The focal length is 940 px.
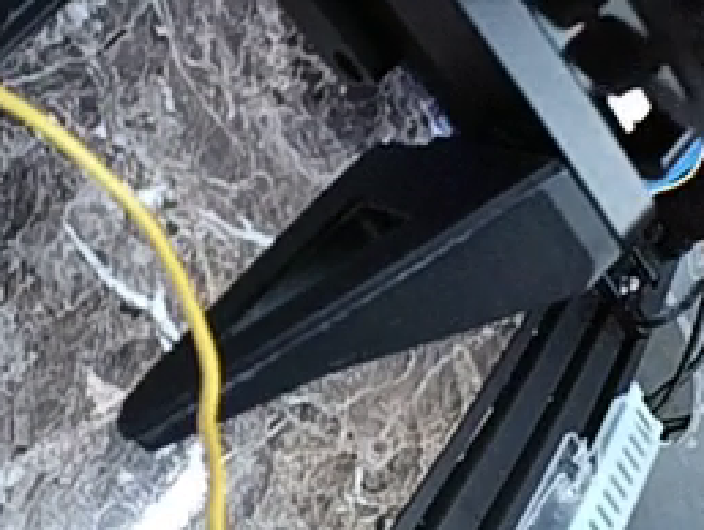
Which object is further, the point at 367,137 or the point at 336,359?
the point at 367,137

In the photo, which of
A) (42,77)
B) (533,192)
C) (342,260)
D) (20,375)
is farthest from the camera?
(42,77)

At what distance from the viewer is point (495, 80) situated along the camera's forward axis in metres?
0.14

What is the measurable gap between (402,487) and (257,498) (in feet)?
0.25

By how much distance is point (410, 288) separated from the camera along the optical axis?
14.2cm

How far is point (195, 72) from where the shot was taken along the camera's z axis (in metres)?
0.38

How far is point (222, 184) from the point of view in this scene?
1.234ft

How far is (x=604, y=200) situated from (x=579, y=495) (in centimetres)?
35.8

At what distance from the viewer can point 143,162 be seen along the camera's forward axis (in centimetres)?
35.2

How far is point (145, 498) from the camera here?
31.4cm

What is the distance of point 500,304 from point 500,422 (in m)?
0.31

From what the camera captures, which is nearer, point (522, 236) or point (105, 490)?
point (522, 236)

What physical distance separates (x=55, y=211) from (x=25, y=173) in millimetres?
17

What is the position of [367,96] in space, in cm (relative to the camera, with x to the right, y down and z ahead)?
(0.8, -8.1, 45.1)

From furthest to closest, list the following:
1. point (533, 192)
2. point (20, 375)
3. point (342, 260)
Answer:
point (20, 375)
point (342, 260)
point (533, 192)

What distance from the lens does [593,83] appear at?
0.456ft

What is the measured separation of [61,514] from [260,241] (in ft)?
0.46

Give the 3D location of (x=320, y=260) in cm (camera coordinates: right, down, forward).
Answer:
(-0.6, -0.1, 16.5)

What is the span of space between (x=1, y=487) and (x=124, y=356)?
0.07 metres

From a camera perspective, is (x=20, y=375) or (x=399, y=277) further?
(x=20, y=375)

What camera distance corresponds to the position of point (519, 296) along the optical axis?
0.14 m

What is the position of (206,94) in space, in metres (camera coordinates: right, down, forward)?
(-0.061, -0.071, 0.384)

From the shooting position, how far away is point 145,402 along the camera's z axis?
153 mm
